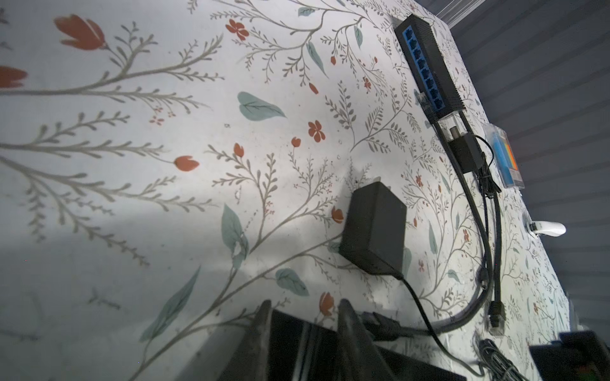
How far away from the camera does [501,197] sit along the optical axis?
418 mm

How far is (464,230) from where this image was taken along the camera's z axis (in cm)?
27.3

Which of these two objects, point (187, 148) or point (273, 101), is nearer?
point (187, 148)

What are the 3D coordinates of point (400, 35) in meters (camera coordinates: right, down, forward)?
(0.138, -0.211, 0.312)

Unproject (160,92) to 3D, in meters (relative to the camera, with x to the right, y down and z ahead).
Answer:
(-0.070, -0.045, 0.104)

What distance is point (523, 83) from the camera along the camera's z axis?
51.1 centimetres

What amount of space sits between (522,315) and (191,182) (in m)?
0.461

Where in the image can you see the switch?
(297,349)

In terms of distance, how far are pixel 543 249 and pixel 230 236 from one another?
733 mm

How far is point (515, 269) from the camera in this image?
13.87 inches

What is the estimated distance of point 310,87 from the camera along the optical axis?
0.559 ft

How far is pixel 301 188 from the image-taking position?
0.455ft

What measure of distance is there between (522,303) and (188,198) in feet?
1.558

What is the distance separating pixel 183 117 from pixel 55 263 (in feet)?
0.232

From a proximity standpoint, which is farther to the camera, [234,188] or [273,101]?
[273,101]

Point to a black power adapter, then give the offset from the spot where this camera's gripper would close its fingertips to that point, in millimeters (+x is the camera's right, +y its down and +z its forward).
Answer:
(372,231), offset (41, -28, 36)

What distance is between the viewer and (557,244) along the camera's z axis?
523mm

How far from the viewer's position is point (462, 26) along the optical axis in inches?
22.48

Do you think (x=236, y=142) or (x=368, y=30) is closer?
(x=236, y=142)
